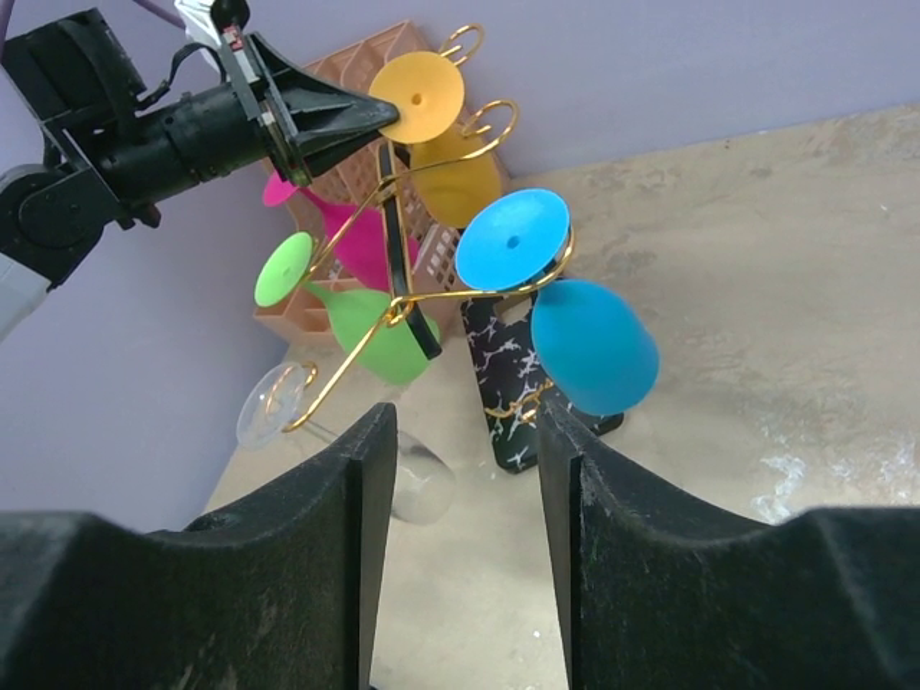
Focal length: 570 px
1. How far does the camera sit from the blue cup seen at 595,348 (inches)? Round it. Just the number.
15
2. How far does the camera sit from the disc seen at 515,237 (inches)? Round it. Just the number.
13
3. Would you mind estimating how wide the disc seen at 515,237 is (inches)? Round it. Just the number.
3
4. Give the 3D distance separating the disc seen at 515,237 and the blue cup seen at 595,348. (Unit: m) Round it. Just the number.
0.10
